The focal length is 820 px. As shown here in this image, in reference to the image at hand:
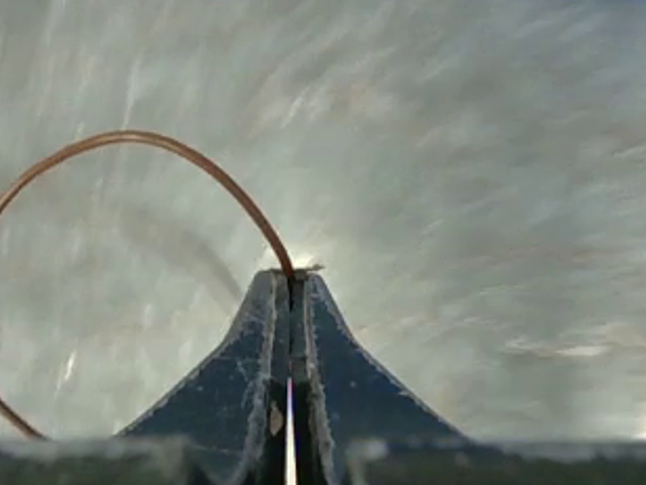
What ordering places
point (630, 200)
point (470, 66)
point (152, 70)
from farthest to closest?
1. point (152, 70)
2. point (470, 66)
3. point (630, 200)

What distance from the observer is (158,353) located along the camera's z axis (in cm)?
32.5

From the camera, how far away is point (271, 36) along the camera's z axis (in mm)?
321

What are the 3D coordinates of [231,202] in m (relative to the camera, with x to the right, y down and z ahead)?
(-0.036, -0.016, 0.321)

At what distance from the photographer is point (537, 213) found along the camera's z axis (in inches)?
11.22

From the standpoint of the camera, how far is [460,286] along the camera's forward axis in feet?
0.955

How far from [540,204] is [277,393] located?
0.687ft

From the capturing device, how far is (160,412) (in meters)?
0.088

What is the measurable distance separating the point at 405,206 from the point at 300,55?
73 mm

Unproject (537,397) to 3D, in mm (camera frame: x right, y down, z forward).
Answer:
(72, 52, 280)

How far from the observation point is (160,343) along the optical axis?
0.325 m

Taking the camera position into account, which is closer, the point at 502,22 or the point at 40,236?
the point at 502,22

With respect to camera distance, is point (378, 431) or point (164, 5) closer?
point (378, 431)

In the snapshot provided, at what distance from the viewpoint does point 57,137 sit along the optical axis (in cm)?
34.9

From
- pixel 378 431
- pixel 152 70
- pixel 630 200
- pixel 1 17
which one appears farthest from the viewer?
pixel 1 17

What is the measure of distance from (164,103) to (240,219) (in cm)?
6.0

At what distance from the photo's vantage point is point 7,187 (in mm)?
354

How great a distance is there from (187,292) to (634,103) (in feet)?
0.585

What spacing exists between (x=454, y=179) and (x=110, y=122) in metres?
0.147

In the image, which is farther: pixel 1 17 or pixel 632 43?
pixel 1 17

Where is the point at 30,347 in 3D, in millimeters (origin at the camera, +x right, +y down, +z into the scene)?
(-123, 44, 344)

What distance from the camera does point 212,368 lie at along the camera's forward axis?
0.100 metres

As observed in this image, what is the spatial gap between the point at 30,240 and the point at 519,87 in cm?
21.1
